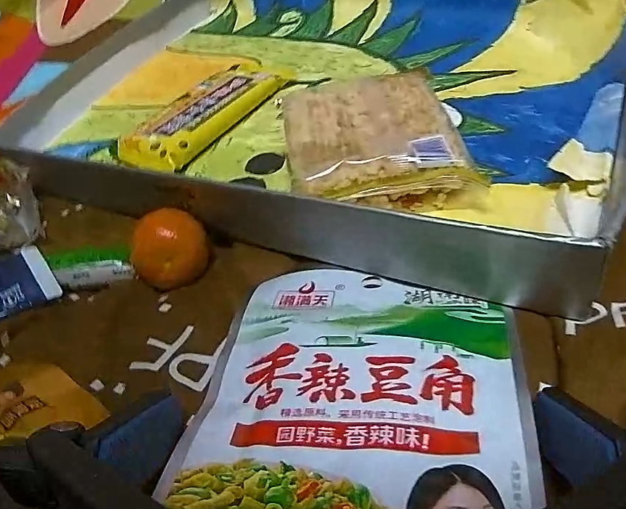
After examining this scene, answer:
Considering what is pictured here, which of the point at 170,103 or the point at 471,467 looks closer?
the point at 471,467

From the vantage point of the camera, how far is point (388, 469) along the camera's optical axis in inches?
5.00

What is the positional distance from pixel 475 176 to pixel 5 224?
22.4cm

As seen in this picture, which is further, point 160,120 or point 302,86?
point 302,86

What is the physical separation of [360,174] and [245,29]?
25.9 centimetres

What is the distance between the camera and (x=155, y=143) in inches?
10.92

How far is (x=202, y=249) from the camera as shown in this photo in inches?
8.60

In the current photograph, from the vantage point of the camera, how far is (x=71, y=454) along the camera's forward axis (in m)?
0.08

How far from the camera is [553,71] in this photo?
0.947ft

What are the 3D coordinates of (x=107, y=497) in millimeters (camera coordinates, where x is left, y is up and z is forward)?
(30, -34, 68)

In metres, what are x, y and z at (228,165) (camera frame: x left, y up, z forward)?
(0.044, 0.045, 0.273)

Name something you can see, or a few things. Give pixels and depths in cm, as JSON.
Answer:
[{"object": "tray", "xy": [496, 266], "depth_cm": 16.5}, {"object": "gold snack pouch", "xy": [17, 404], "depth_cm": 15.1}, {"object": "orange", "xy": [170, 247], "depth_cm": 21.3}]

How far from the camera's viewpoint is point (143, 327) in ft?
0.63

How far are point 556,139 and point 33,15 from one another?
481 mm

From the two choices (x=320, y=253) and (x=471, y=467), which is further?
(x=320, y=253)

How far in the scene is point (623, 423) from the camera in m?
0.11

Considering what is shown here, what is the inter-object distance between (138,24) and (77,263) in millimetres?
251

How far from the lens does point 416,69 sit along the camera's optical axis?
0.893 ft
